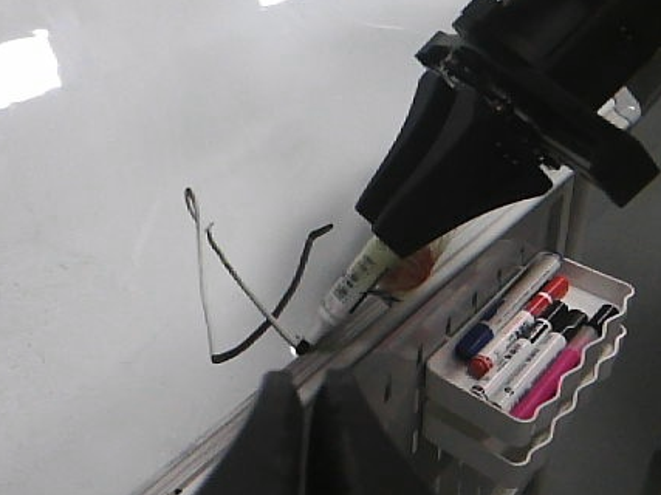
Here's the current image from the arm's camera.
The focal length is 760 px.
Prompt: Determine the lateral and vertical displacement of the end effector required to align it with the whiteboard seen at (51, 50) in the tool frame. Use mm.
Response: left: 111 millimeters; up: 18 millimeters

Prompt: Say the depth of the whiteboard. Use mm.
Response: 347 millimeters

